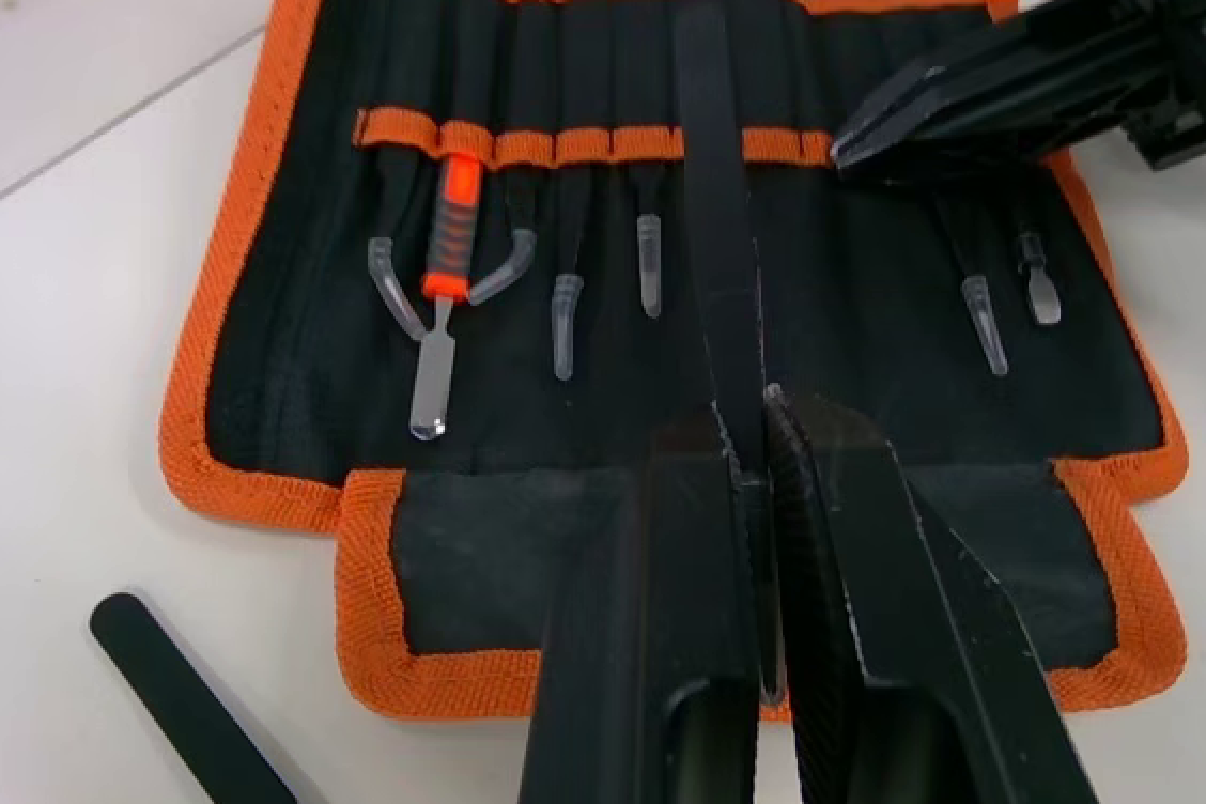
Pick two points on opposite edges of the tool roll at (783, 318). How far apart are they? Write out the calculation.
True size: about 21.1 cm
Opposite edges: (190, 312), (1124, 322)
Size in pixels = sqrt((1124 - 190)^2 + (322 - 312)^2) = 934 px
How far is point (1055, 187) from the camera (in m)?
0.22
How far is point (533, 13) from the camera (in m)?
0.24
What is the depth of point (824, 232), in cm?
20.9
